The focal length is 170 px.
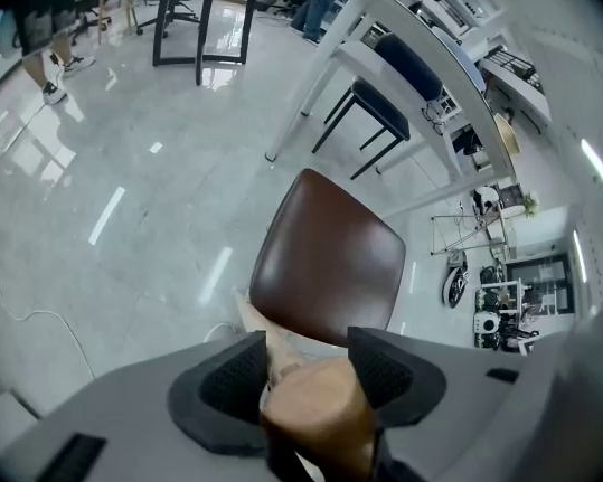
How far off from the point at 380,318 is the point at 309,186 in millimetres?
363

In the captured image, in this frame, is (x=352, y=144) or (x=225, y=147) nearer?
(x=225, y=147)

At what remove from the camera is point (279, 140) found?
27.00 inches

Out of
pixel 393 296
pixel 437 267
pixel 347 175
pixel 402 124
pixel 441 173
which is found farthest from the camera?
pixel 441 173

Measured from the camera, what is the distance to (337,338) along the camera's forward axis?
32.6 cm

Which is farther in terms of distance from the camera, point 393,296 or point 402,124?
point 402,124

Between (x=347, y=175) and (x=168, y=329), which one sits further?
(x=347, y=175)

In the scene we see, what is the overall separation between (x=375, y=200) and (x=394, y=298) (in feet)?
2.794

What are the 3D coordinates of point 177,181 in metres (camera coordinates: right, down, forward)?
(-0.533, -0.258, 0.617)

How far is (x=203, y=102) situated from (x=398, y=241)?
46.20 inches

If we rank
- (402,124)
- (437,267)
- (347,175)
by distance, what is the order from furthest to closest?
(437,267)
(347,175)
(402,124)

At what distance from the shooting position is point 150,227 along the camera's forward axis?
54.4 centimetres

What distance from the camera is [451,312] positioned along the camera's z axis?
138.5 cm

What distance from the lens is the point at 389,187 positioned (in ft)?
3.984

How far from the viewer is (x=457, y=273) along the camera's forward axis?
1308 millimetres

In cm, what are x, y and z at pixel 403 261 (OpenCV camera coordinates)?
(29.8, 5.8, 44.9)

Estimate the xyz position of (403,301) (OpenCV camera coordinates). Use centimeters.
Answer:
(71.3, 42.2, 103.8)

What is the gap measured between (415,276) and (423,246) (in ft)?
1.033

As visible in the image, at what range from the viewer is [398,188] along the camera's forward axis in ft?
4.170

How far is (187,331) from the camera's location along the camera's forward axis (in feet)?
1.732

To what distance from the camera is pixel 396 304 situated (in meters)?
1.000

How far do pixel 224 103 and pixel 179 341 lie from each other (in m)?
1.204

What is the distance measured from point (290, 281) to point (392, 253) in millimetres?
299
